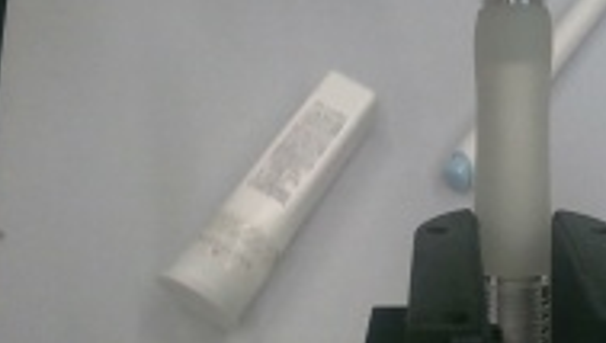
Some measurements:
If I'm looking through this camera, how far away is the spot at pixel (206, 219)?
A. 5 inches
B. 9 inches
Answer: B
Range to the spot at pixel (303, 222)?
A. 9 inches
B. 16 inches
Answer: A
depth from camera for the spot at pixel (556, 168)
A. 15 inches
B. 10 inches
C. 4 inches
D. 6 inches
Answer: B
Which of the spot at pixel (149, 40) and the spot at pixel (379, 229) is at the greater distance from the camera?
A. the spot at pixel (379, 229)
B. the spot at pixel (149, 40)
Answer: B
